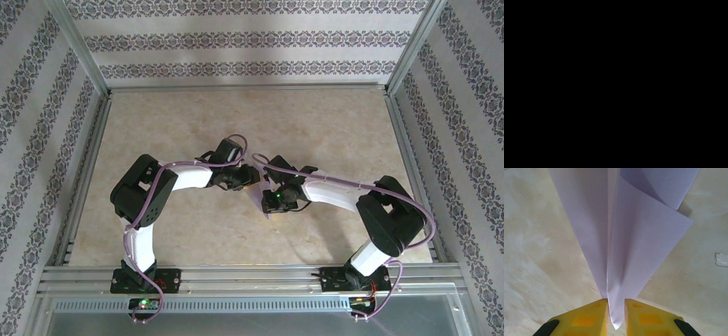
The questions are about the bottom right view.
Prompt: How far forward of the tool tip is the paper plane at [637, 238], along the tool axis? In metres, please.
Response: 0.016 m

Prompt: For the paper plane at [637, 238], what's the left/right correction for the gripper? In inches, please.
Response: Right by 0.5 in

